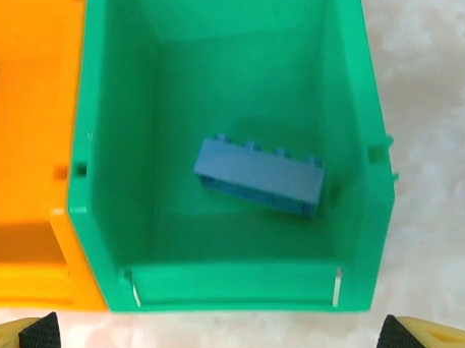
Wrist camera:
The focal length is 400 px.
Question: From this vantage point, how far off is the green container at (357,193)?
Answer: 0.16 m.

Question: Left or right of the claw is the blue lego at (260,175)?
Answer: Right.

Question: The blue lego at (260,175) — how far ahead of the fingertips along the approach axis?
Answer: 0.11 m.

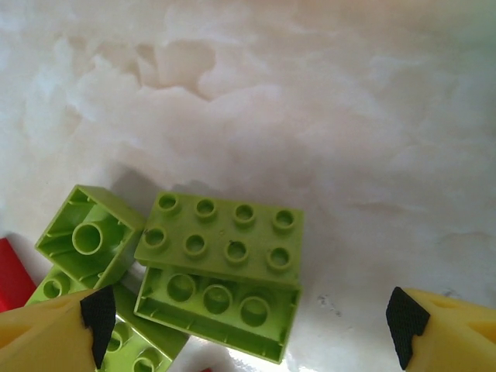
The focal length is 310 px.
Question: From this vantage point, how far off is the eight-stud brick at (220,237)?
Answer: 0.12 m.

Question: Left or right of the claw is the eight-stud brick at (220,237)?
Answer: Left.

